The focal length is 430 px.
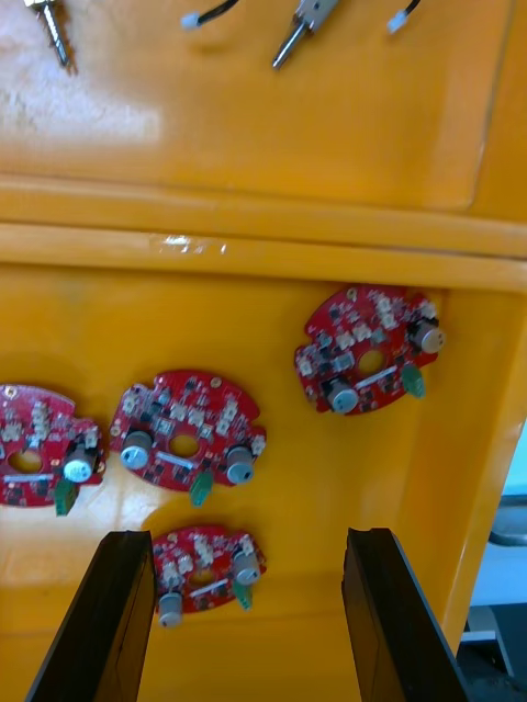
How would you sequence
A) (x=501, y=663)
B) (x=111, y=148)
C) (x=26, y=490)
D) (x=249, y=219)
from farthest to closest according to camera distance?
(x=501, y=663) → (x=26, y=490) → (x=111, y=148) → (x=249, y=219)

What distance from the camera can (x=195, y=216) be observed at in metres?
0.174

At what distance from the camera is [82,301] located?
23.7cm

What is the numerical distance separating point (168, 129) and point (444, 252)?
0.149 m

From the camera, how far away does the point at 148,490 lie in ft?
0.916

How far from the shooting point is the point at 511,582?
36.4cm

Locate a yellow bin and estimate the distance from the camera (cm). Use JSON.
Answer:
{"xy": [165, 314], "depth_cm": 24.6}

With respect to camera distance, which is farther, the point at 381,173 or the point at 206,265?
the point at 381,173

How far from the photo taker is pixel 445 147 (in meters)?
0.243

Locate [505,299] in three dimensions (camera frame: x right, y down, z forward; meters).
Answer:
(0.130, -0.021, 0.221)

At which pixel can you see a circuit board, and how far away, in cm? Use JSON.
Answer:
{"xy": [206, 572], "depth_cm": 29.9}

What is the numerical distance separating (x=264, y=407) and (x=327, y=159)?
15.0cm

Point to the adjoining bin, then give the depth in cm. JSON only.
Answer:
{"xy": [273, 121], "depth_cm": 22.6}

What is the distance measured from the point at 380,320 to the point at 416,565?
0.176 meters

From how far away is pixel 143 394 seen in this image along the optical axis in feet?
0.812

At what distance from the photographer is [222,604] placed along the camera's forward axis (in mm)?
315

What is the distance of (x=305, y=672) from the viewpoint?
11.80 inches

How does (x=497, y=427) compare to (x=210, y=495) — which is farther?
(x=210, y=495)

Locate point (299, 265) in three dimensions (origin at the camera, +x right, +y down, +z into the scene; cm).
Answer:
(2.0, -3.2, 18.6)

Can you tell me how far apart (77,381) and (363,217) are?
0.180 metres
